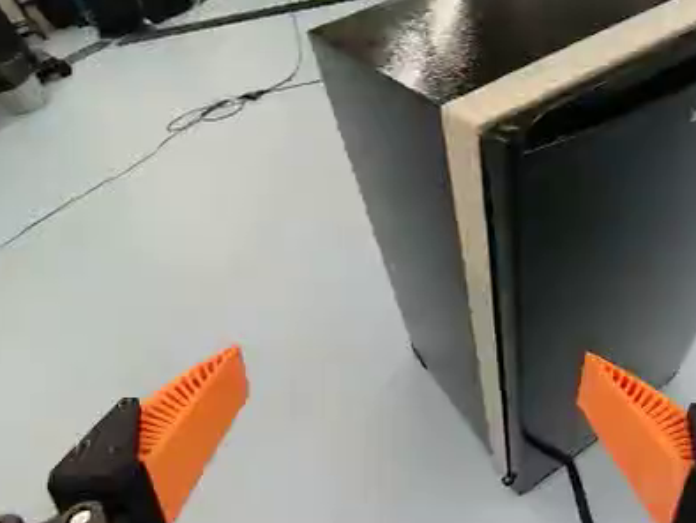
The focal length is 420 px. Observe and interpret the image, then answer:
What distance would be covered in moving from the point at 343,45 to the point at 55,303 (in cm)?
163.3

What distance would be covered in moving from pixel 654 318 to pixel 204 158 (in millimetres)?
2157

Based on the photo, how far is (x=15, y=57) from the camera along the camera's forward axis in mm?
3585

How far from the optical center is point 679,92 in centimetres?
30.9

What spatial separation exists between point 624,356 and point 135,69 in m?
4.343

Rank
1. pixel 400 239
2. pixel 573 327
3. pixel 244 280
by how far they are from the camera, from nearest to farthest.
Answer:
1. pixel 573 327
2. pixel 400 239
3. pixel 244 280

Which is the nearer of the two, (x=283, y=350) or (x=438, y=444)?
(x=438, y=444)

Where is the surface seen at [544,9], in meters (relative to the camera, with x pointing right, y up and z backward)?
(0.215, 0.275, -0.431)

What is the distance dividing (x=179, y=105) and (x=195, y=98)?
0.111 meters

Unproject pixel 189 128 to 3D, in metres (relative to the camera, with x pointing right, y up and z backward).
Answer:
(-0.888, 0.763, -2.611)

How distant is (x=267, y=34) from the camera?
3748 mm

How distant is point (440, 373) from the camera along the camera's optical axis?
2.968 ft

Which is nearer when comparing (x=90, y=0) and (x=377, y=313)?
(x=377, y=313)

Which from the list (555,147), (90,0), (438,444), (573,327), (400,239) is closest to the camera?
(555,147)

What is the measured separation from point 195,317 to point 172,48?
3623mm

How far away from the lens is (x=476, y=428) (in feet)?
2.784

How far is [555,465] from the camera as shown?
0.756 m

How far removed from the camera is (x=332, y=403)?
1.048 m

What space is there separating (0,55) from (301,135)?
2926mm

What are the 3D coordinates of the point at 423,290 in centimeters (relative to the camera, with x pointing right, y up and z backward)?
(12.8, -5.1, -69.0)

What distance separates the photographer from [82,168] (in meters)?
2.573

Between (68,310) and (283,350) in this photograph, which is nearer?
(283,350)

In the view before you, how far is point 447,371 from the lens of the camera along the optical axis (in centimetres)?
82.9
